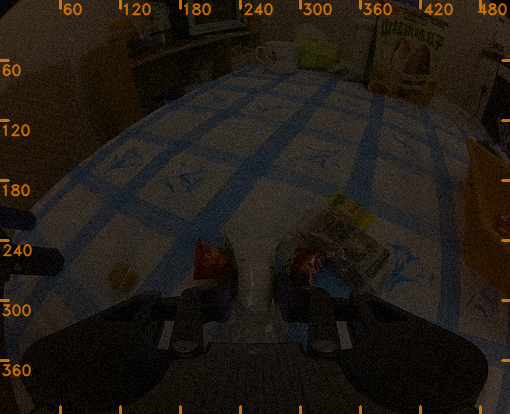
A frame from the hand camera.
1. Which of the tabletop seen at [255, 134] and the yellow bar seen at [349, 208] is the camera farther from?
The tabletop.
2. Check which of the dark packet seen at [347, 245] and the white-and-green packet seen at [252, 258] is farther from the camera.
The dark packet.
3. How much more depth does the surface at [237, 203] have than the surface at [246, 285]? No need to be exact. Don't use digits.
Ten centimetres.
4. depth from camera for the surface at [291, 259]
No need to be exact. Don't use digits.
Eighteen centimetres.
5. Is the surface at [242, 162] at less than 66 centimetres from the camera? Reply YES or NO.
YES.
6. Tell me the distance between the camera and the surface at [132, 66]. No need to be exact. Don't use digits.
Sixty-two centimetres.
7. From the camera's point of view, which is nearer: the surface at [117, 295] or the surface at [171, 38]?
The surface at [117, 295].
